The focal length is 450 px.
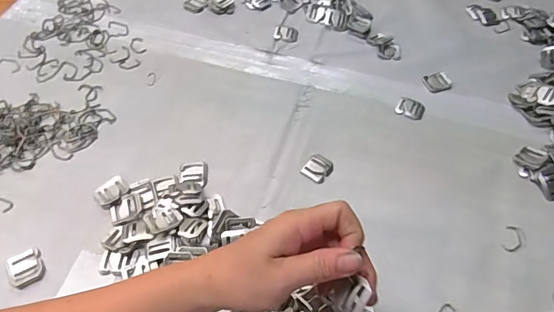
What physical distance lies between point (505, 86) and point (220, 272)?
1.688ft

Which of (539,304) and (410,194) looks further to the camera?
(410,194)

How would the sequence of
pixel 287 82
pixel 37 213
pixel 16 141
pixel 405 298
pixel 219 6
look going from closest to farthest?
pixel 405 298, pixel 37 213, pixel 16 141, pixel 287 82, pixel 219 6

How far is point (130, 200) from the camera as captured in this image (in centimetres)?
48.5

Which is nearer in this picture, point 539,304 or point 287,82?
point 539,304

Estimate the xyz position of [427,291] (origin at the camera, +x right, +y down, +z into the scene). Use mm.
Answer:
(149, 134, 441)

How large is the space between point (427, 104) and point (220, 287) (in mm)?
413

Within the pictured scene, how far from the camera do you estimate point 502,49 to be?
680 mm

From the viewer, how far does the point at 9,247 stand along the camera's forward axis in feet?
1.485

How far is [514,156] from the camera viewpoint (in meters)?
0.542

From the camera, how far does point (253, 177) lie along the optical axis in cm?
51.2

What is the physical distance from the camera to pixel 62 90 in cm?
58.9

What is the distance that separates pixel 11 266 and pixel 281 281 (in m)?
0.305

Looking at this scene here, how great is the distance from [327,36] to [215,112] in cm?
22.9

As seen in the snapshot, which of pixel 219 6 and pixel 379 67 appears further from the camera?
pixel 219 6

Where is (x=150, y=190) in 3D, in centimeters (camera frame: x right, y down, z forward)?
(-14.0, 3.8, 49.3)

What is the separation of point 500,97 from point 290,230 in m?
0.448

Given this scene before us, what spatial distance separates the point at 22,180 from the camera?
1.653 ft

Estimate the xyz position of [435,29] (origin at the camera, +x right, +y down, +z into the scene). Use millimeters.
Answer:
(246, -196, 693)

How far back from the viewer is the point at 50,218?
18.74 inches

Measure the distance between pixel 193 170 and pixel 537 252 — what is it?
382 millimetres

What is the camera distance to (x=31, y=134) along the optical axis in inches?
21.14

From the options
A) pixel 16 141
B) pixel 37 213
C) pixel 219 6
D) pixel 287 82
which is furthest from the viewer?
pixel 219 6
